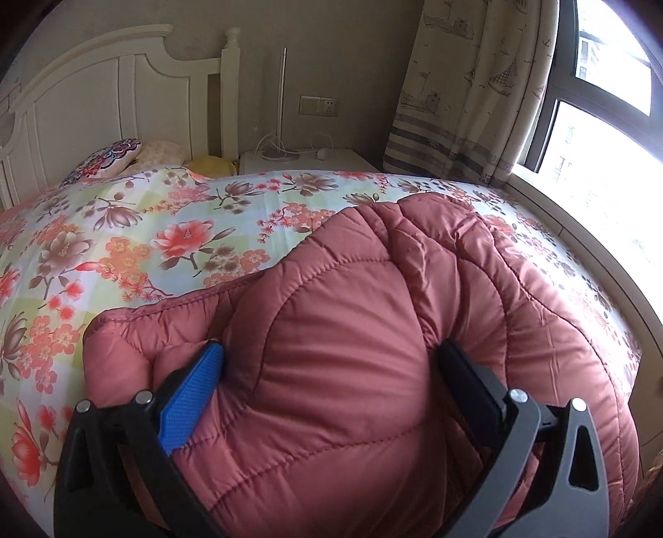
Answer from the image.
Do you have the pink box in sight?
No

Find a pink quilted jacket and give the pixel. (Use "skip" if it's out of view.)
column 373, row 331

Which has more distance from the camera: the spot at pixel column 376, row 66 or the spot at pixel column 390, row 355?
The spot at pixel column 376, row 66

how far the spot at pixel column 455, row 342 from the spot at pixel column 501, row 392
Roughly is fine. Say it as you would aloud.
Four centimetres

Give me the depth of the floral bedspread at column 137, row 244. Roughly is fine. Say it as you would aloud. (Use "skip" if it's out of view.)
Twenty-four centimetres

